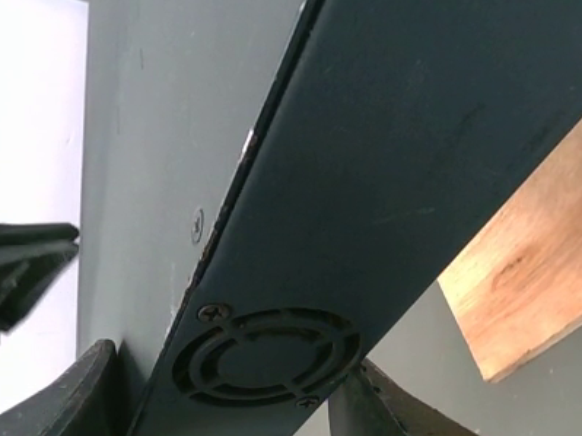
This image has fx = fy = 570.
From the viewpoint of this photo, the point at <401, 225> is 8.4 centimetres away.
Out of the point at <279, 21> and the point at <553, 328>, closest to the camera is the point at <279, 21>.
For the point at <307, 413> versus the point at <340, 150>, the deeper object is the point at <307, 413>.
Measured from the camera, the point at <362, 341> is 10.8 centimetres away.
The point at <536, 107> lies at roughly 7.2 centimetres from the camera.
